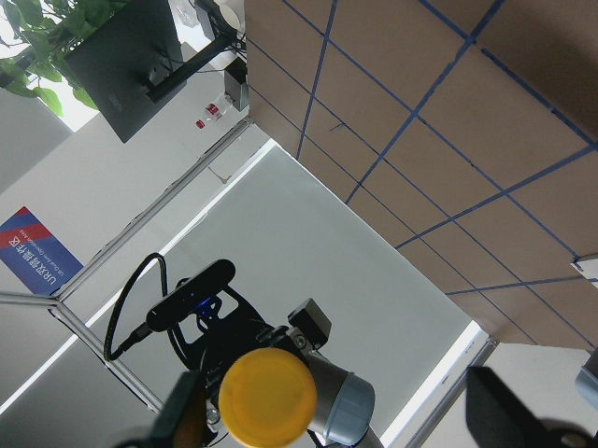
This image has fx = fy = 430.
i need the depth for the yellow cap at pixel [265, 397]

19.1 centimetres

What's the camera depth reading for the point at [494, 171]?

83.3 centimetres

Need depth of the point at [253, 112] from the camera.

154.4 centimetres

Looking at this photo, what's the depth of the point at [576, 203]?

74.0 centimetres

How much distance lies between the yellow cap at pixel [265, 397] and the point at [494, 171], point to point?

76.8 centimetres

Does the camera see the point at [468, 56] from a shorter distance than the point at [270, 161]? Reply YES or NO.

YES

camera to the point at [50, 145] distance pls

259.6 centimetres

